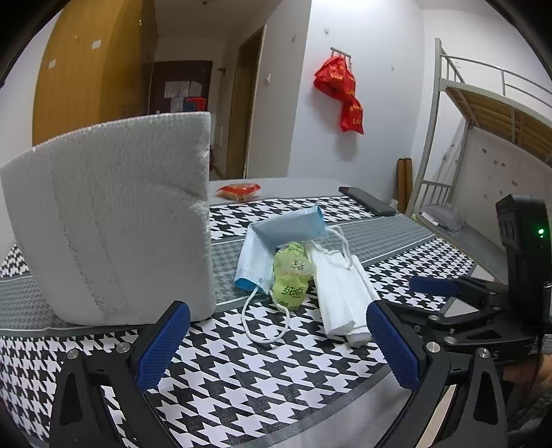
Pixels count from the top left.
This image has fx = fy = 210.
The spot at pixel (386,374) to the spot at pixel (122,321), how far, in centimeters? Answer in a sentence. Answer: Taking depth into account, the spot at pixel (386,374) and the spot at pixel (122,321) are 23 centimeters apart.
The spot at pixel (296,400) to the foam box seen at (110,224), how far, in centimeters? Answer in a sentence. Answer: Taking depth into account, the spot at pixel (296,400) and the foam box seen at (110,224) are 17 centimeters apart.
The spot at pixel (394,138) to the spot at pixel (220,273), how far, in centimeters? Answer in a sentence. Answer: Taking depth into account, the spot at pixel (394,138) and the spot at pixel (220,273) are 220 centimeters apart.
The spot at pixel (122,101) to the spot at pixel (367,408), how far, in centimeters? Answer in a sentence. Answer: Taking depth into account, the spot at pixel (122,101) and the spot at pixel (367,408) are 215 centimeters apart.
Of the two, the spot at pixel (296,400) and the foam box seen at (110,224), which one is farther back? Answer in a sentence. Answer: Between the spot at pixel (296,400) and the foam box seen at (110,224), the more distant from the lens is the spot at pixel (296,400).
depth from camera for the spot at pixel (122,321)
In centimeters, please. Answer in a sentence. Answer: Relative to the camera, the spot at pixel (122,321) sits at a depth of 14 centimeters.
